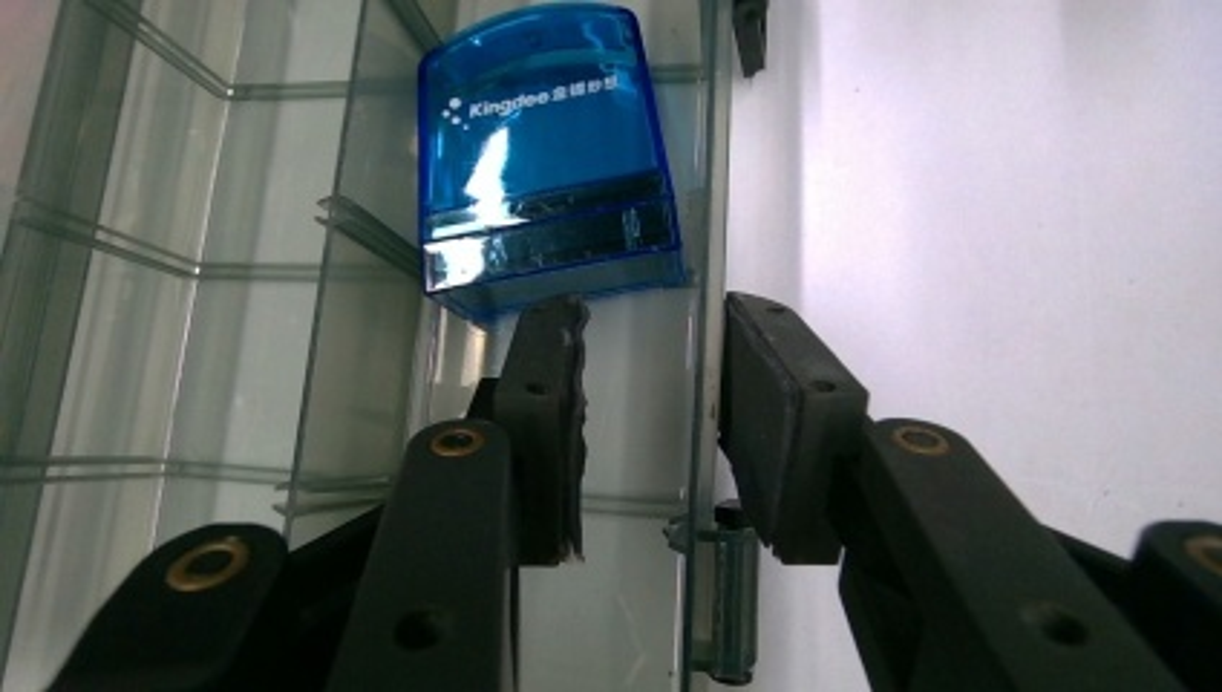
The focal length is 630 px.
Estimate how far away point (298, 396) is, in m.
0.146
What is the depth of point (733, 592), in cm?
9.3
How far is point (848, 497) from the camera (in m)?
0.074
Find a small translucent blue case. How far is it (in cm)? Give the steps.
Pixel: (549, 220)
Endpoints: (423, 178), (661, 135)
Span in the image = √((661 − 423)² + (178 − 135)²) = 242 px
True span ≈ 4.8 cm
Depth = focal length × true span / span in the image = 630 × 4.8 / 242 = 12.5 cm
